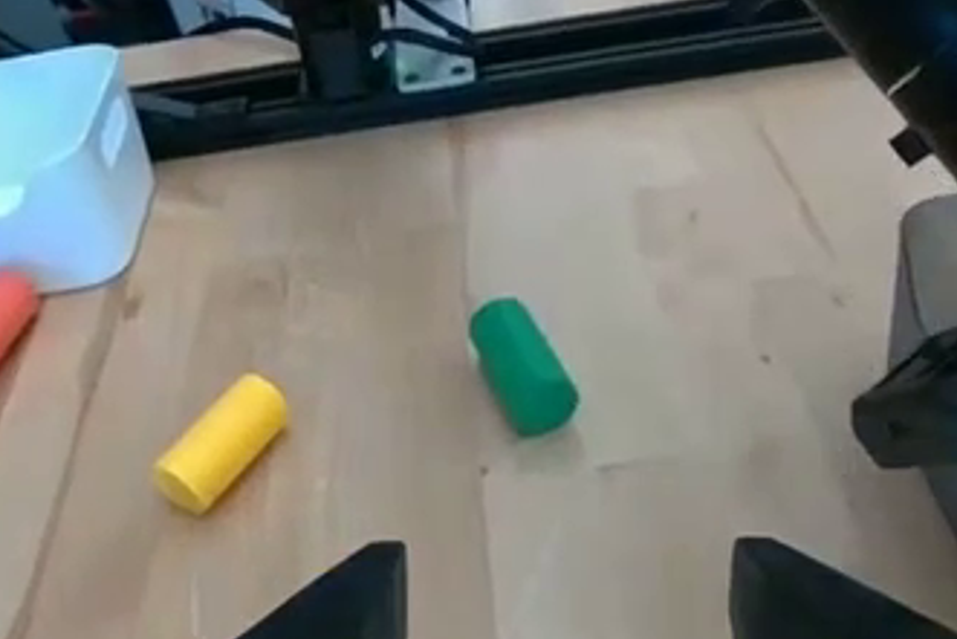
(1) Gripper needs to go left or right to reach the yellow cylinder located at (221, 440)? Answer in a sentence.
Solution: Relative to my fingers, the yellow cylinder located at (221, 440) is on my left.
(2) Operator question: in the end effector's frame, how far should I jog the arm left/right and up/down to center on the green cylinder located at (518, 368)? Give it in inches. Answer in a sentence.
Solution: The in-plane displacement from the gripper axis to the green cylinder located at (518, 368) amounts to 0.3 in right and 2.5 in down.
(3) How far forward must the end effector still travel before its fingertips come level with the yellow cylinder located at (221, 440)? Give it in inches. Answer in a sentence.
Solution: Moving straight along its axis, the tool tip reaches the level of the yellow cylinder located at (221, 440) after 10.7 in.
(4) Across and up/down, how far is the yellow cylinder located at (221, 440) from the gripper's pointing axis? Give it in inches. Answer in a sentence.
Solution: The in-plane displacement from the gripper axis to the yellow cylinder located at (221, 440) amounts to 4.7 in left and 3.6 in down.
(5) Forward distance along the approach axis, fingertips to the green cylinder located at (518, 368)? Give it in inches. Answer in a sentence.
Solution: Ignoring sideways offset, the green cylinder located at (518, 368) is ahead of the fingertips along the gripper's pointing direction by 11.3 in.
